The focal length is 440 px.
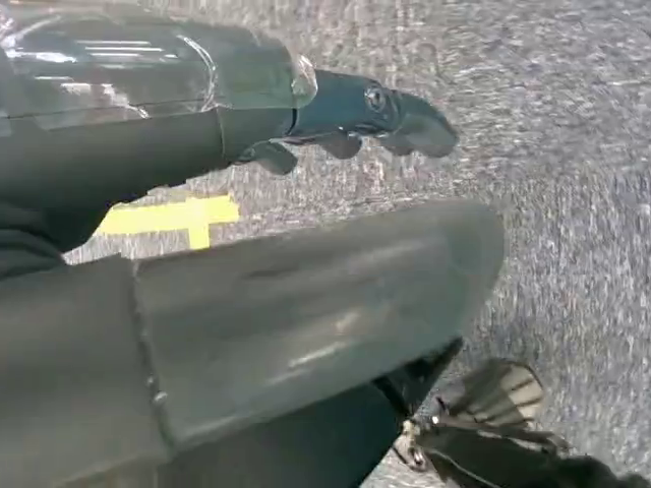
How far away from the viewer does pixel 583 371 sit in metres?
0.567

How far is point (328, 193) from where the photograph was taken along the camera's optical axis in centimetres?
74.2

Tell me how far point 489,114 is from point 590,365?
0.386 m

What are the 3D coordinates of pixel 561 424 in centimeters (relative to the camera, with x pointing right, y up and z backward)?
(33.2, -25.4, -58.0)

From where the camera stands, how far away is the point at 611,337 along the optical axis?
1.815 feet

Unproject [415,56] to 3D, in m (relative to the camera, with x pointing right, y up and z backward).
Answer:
(0.144, 0.299, -0.684)

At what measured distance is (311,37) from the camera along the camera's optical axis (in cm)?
76.8

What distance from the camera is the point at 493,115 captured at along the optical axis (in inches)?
24.73

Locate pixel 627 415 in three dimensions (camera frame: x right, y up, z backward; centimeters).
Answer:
(40.4, -23.0, -54.3)

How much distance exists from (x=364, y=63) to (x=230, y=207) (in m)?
0.352

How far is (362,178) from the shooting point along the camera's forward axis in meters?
0.716

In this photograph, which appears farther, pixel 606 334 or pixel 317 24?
pixel 317 24

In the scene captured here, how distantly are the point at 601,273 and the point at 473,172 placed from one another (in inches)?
8.98

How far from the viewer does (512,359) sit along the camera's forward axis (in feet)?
1.998

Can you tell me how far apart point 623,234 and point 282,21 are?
664 millimetres

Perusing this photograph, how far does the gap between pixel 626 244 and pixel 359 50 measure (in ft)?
1.665

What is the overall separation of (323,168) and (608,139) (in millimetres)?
431

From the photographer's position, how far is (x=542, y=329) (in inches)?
23.30

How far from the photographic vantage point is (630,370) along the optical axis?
543mm
